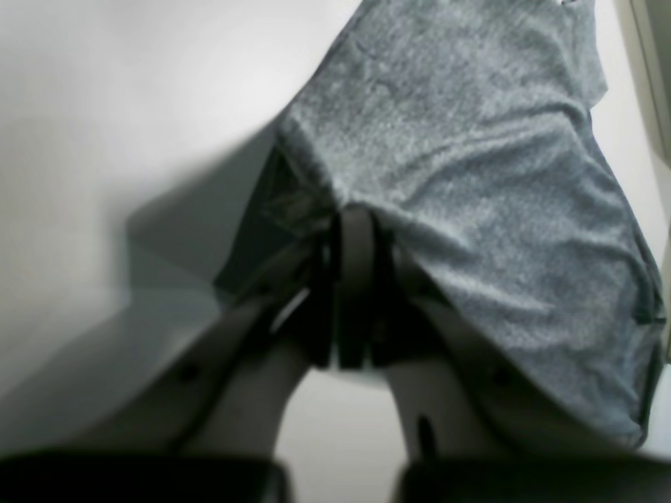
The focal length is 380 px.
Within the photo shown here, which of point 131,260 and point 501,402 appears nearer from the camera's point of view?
point 501,402

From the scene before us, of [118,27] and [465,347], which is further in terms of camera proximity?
[118,27]

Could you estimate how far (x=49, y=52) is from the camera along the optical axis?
0.377 ft

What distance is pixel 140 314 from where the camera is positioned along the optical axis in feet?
0.435

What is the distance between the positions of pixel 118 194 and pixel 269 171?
0.054 meters

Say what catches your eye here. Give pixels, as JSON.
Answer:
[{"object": "t-shirt", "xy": [484, 174]}]

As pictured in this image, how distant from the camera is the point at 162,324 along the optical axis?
5.39 inches

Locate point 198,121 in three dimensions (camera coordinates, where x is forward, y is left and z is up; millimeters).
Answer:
(141, 50, 48)

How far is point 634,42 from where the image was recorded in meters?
0.468

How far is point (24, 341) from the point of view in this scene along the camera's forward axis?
0.115m

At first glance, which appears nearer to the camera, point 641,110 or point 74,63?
point 74,63

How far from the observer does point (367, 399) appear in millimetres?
191

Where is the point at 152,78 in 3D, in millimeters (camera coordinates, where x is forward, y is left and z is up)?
(132, 62, 59)

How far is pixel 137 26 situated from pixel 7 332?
0.104m

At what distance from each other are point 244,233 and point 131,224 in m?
0.039

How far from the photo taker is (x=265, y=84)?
0.505 ft

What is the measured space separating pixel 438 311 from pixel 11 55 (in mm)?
137

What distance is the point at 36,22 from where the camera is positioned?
113mm
